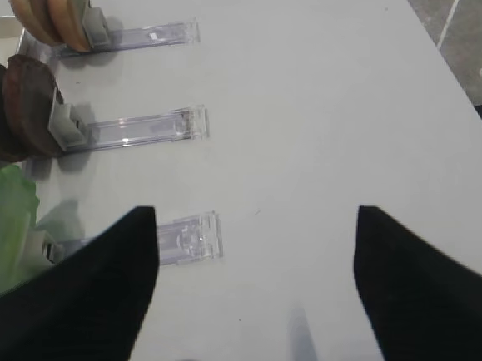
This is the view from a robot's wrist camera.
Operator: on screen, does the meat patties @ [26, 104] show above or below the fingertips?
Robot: Above
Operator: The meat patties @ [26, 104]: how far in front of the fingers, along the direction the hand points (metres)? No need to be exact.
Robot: 0.22 meters
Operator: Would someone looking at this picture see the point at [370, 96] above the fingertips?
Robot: Yes
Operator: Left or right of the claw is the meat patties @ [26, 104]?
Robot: Left
